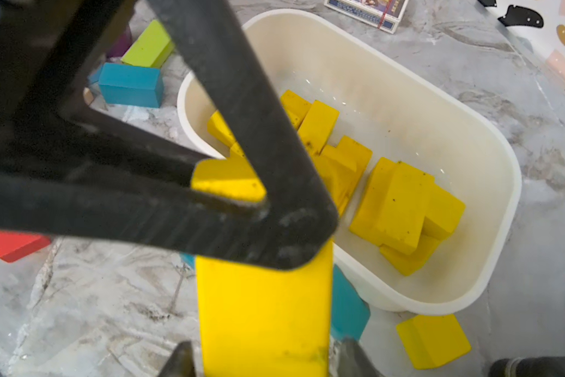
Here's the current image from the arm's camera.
> To look directly at the white tub at (401, 117), should a person sharing the camera's viewpoint turn right or left?
right
> Which of right or left would make the claim 'the yellow building block at (433, 337) isn't on the gripper's ___' the truth, judging by the camera view?
left
> If the camera had to dodge the yellow building block at (433, 337), which way should it dodge, left or right?
left
